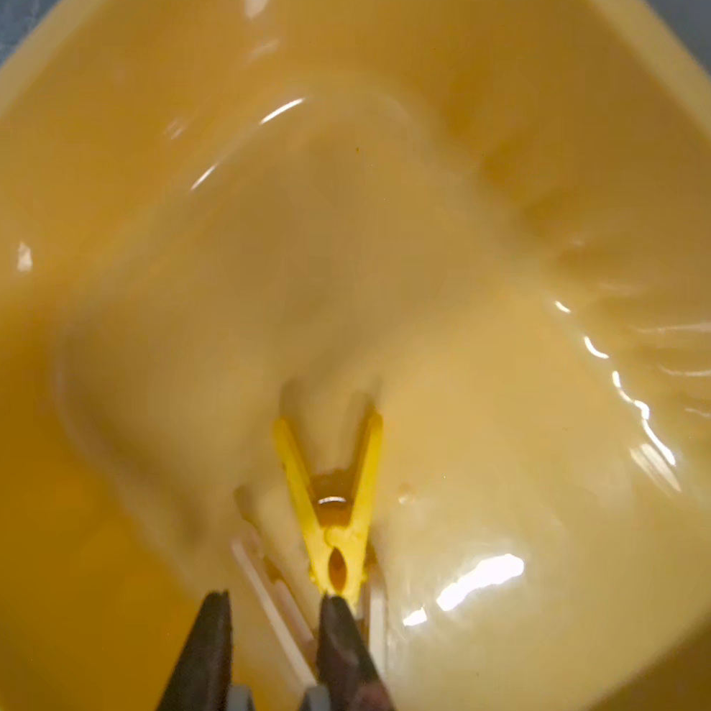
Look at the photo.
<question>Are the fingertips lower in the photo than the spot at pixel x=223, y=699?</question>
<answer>No.</answer>
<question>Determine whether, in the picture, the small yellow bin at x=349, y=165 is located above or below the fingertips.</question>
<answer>Above.</answer>
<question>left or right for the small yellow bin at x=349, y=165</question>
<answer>Right.</answer>
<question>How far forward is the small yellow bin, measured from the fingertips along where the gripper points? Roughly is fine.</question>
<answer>8 centimetres.</answer>
